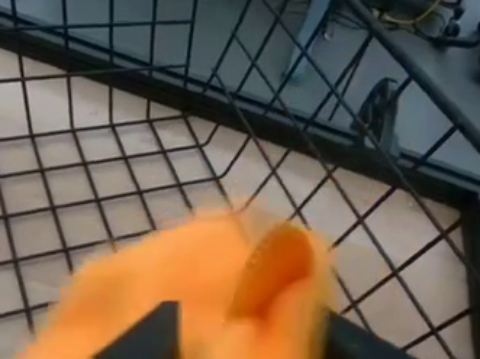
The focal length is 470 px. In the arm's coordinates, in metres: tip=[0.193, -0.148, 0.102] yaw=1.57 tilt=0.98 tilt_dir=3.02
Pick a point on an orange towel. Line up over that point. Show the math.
Orange towel: pixel (213, 309)
Going straight down, the gripper lands at: (246, 318)
Offset right in the picture ≈ -0.008 m
Offset up in the picture ≈ 0.000 m
Picture right, in the arm's axes = (cos(yaw), sin(yaw)) = (cos(1.57), sin(1.57)) = (0.001, 1.000)
Picture up, in the arm's axes = (-sin(yaw), cos(yaw)) = (-1.000, 0.001)
Move = offset right · picture right + offset up · picture up = -0.008 · (0.001, 1.000) + 0.000 · (-1.000, 0.001) = (0.000, -0.008) m
New position = tip + move = (0.193, -0.148) + (0.000, -0.008) = (0.193, -0.156) m
Length of the move = √(0.000² + (-0.008)²) = 0.008 m
Lined up to begin with (within 0.02 m)? 0.008 < 0.02, so yes
